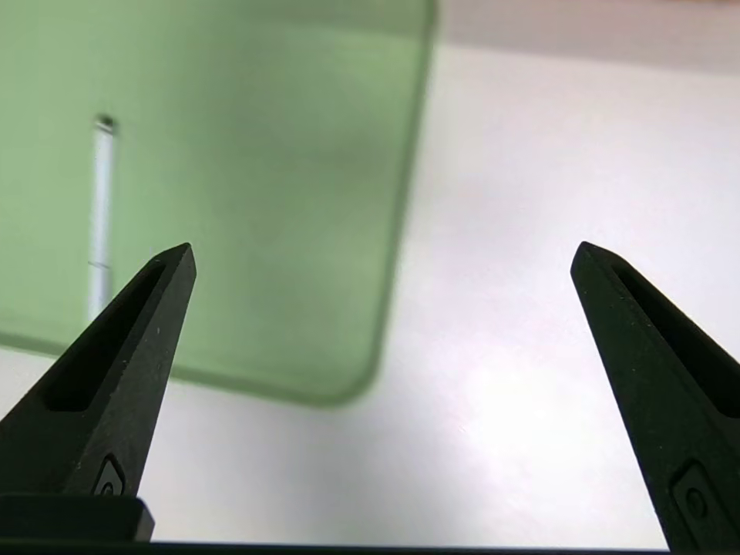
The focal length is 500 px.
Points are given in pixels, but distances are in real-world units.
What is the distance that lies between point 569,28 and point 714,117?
102 mm

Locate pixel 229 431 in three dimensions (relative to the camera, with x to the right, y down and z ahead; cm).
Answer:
(-9.1, 9.9, 31.6)

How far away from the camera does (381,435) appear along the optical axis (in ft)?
1.037

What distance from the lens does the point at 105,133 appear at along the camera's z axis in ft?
1.015

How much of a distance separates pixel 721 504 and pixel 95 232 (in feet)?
1.078

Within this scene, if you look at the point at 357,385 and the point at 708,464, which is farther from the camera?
the point at 357,385

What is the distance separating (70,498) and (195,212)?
0.268 metres

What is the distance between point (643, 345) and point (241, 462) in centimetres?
27.8

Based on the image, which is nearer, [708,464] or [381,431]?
[708,464]

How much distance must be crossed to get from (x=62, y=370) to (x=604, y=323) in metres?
0.111

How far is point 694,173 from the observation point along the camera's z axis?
313 millimetres

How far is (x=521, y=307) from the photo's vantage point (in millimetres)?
314

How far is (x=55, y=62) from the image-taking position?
310 millimetres

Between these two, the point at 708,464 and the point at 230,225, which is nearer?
the point at 708,464

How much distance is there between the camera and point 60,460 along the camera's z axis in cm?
6.6

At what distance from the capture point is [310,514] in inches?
12.56

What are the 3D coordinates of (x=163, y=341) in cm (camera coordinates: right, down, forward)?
(-4.4, 1.4, 10.4)

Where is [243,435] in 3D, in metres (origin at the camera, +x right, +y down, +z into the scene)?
(-0.082, 0.101, 0.316)

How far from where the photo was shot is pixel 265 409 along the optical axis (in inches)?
12.43

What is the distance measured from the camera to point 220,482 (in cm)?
31.8

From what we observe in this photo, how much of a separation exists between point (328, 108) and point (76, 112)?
16.2cm
